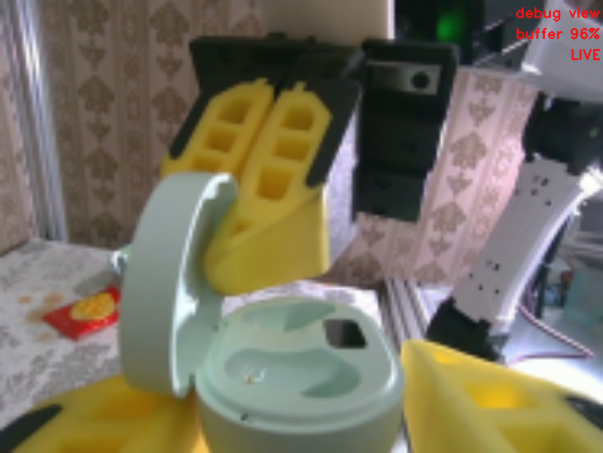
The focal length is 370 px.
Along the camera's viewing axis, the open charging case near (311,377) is 6.6 centimeters out.
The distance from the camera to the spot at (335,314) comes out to 8.9 centimeters.
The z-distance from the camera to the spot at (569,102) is 37.2 centimeters.
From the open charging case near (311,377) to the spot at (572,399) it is 4.6 centimeters.
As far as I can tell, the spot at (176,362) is 6.2 centimeters from the camera.
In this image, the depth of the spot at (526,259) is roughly 39.3 centimeters.
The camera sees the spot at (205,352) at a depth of 7.2 centimeters.
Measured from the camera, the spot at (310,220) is 9.7 centimeters away.
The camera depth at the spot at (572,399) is 6.4 centimeters.
